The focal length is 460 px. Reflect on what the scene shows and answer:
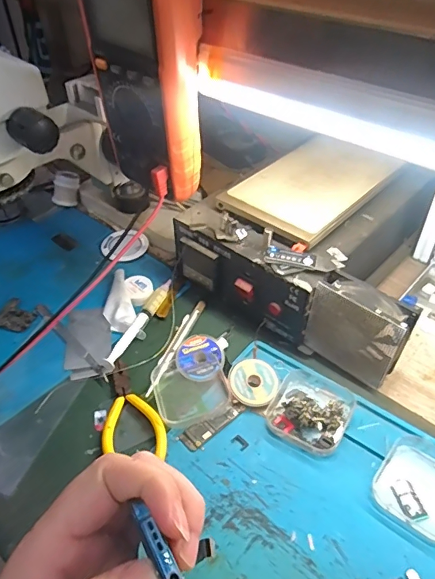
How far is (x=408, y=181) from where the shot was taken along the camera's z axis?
0.510m

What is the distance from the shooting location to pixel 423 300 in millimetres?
497

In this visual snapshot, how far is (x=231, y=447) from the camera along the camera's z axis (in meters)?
0.377

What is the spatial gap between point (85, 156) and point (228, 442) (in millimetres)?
323

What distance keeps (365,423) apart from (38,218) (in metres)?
0.480

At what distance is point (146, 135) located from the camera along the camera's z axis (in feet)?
1.220

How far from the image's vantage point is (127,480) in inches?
7.06

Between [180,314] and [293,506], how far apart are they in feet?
0.717

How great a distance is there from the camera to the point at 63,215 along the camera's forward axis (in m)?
0.627

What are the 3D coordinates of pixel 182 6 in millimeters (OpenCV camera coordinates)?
(-23, -180, 297)

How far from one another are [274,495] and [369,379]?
0.437ft

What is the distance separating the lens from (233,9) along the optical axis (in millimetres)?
324

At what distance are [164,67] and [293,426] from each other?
29.1cm

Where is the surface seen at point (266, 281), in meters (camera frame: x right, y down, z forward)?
(0.045, -0.007, 0.425)

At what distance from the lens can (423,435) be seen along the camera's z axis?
0.383m

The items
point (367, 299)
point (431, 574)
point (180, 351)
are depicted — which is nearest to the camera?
point (431, 574)

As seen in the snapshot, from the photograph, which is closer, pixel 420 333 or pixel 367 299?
pixel 367 299

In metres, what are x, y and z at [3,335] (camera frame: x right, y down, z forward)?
(-0.221, 0.048, 0.466)

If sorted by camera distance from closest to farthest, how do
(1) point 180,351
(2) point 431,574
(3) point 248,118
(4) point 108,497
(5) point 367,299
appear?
(4) point 108,497
(2) point 431,574
(5) point 367,299
(1) point 180,351
(3) point 248,118

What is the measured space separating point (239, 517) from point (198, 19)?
35.3 cm

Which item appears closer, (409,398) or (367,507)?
(367,507)

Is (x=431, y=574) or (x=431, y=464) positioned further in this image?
(x=431, y=464)

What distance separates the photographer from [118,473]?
0.593 feet
